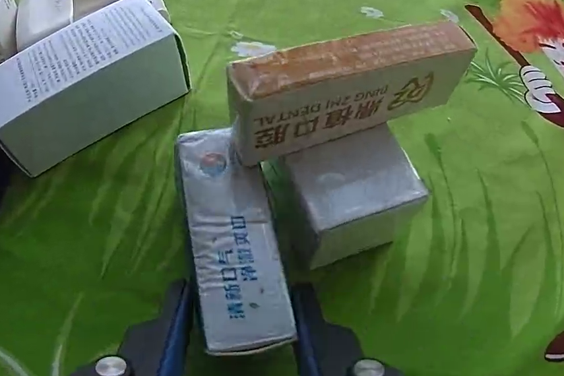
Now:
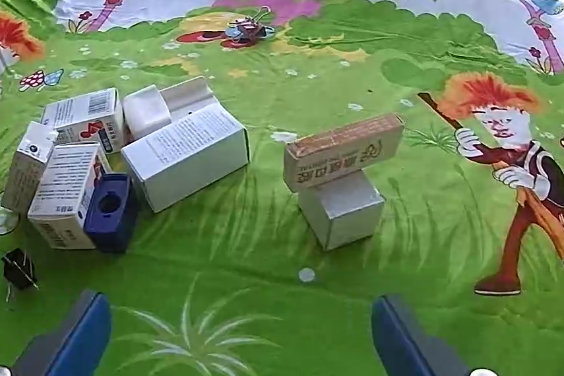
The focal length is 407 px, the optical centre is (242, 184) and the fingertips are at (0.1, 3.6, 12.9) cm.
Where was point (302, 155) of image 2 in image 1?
[262, 92]
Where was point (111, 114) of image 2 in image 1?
out of view
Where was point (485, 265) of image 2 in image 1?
out of view
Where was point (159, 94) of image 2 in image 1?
out of view
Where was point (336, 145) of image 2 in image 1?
[342, 74]
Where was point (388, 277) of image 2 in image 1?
[410, 327]
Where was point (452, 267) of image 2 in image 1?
[514, 311]
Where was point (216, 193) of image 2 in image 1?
[126, 146]
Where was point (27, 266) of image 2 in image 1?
out of view
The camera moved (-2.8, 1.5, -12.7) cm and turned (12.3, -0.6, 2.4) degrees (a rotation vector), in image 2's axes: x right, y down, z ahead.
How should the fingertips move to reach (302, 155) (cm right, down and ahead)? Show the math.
Same point in image 1: (262, 92)
Lens distortion: small
Without the rotation = (262, 92) rotated by (-12.3, 0.6, -2.4) degrees = (264, 180)
Disparity in x = 264 - 302 = -38 px
Pixels from centre = 264 - 242 = 22 px
Depth = (focal length × move right - pixels from centre × move ahead) / disparity = (407 × (-2.8) - 22 × (-12.7)) / (-38) = (-1139.6 - (-279.4)) / (-38) = -860.2 / (-38) = 22.6 cm
Right of the camera = (x - centre x) × depth / focal length = (302 - 242) × 22.6 / 407 = 3.3 cm
Down from the camera = (y - centre y) × depth / focal length = (155 - 184) × 22.6 / 407 = -1.6 cm
Offset = (right, down, depth) - fingertips = (3.3, -1.6, 22.6) - (0.1, 3.6, 12.9) = (3.2, -5.2, 9.7) cm
Would the fingertips close on that exact spot? no
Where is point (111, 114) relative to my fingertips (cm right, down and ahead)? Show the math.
Same point in image 1: out of view, so can't triangulate
Estimated depth ≈ 30.5 cm
Right of the camera ≈ -10.3 cm
Down from the camera ≈ -5.5 cm
Offset = (right, down, depth) - fingertips = (-10.3, -5.5, 30.5) - (0.1, 3.6, 12.9) = (-10.4, -9.1, 17.6) cm
Would the fingertips close on that exact spot? no
